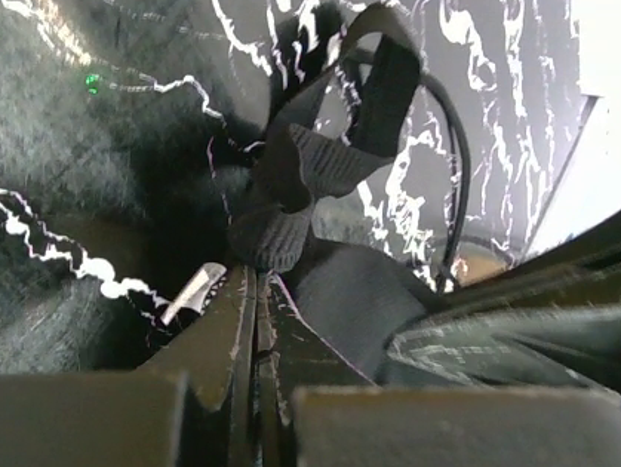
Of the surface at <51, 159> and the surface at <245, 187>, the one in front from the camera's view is the surface at <51, 159>.
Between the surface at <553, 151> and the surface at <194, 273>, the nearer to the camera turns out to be the surface at <194, 273>.
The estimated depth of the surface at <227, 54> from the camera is 16 centimetres.
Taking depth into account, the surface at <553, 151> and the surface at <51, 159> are 43 centimetres apart.
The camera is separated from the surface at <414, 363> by 21 centimetres.
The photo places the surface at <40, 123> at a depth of 12 centimetres.
